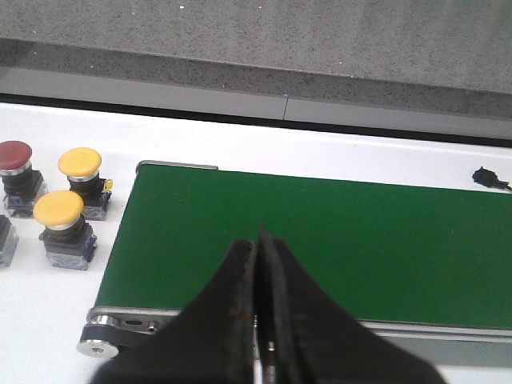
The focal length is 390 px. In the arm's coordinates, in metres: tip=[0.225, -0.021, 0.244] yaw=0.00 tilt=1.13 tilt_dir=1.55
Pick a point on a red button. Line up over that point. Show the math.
Red button: at (14, 156)
Spot straight below the gripper: below the picture
Error right in the picture ~ -0.211 m
Error up in the picture ~ 0.212 m
Picture right, in the arm's axes = (cos(yaw), sin(yaw)) = (cos(0.00), sin(0.00)) = (1.000, 0.000)
Picture up, in the arm's axes = (-sin(yaw), cos(yaw)) = (0.000, 1.000)
Move = error right * picture right + error up * picture up = -0.211 * (1.000, 0.000) + 0.212 * (0.000, 1.000) = (-0.211, 0.212) m
Goal = tip + move = (0.225, -0.021) + (-0.211, 0.212) = (0.014, 0.191) m
Distance to move = sqrt((-0.211)**2 + 0.212**2) = 0.299 m
Already lined up (within 0.02 m)? 0.299 >= 0.02, so no
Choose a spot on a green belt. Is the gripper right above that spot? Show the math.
Green belt: at (320, 241)
Spot straight below the gripper: below the picture
Error right in the picture ~ 0.071 m
Error up in the picture ~ 0.144 m
Picture right, in the arm's axes = (cos(yaw), sin(yaw)) = (cos(0.00), sin(0.00)) = (1.000, 0.000)
Picture up, in the arm's axes = (-sin(yaw), cos(yaw)) = (0.000, 1.000)
Move = error right * picture right + error up * picture up = 0.071 * (1.000, 0.000) + 0.144 * (0.000, 1.000) = (0.071, 0.144) m
Goal = tip + move = (0.225, -0.021) + (0.071, 0.144) = (0.296, 0.123) m
Distance to move = sqrt(0.071**2 + 0.144**2) = 0.161 m
Lined up (within 0.02 m)? 0.161 >= 0.02, so no
